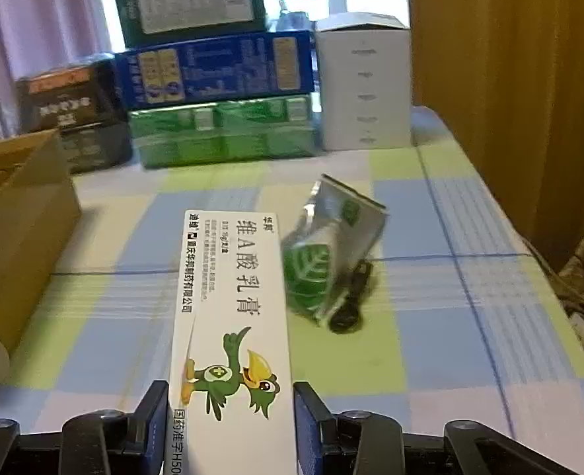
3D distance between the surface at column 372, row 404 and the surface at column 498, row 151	73.7 centimeters.
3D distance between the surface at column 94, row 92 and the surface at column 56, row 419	51.0 centimeters.
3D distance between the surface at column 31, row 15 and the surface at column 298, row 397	188.1 centimeters.
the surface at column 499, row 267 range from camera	47.9 centimeters.
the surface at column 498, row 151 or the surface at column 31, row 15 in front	The surface at column 498, row 151.
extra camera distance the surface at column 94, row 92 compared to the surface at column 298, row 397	55.4 centimeters.
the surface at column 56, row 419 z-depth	34.8 centimeters.
